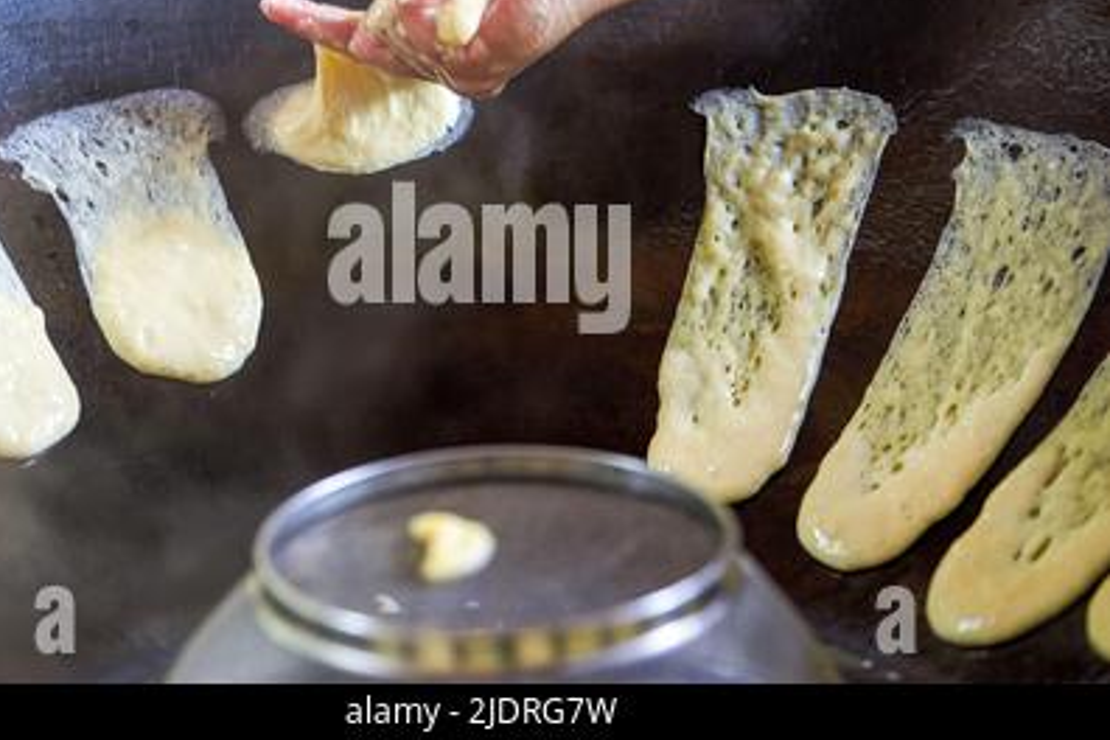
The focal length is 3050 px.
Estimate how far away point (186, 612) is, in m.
1.463
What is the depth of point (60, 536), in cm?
154.0
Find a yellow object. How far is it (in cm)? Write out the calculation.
Pixel: (452, 545)
Edges: (407, 533), (491, 556)
Apparent size = √((491 - 407)² + (556 - 533)²) = 87 px
Actual size ≈ 3.0 cm
Distance = focal length × actual size / apparent size = 3050 × 3.0 / 87 = 105.2 cm
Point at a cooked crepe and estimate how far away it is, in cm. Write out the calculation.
Pixel: (763, 278)
Edges: (704, 491), (814, 91)
Apparent size = √((814 - 704)² + (491 - 91)²) = 415 px
Actual size ≈ 22.2 cm
Distance = focal length × actual size / apparent size = 3050 × 22.2 / 415 = 163.2 cm
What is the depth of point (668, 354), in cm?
162.7
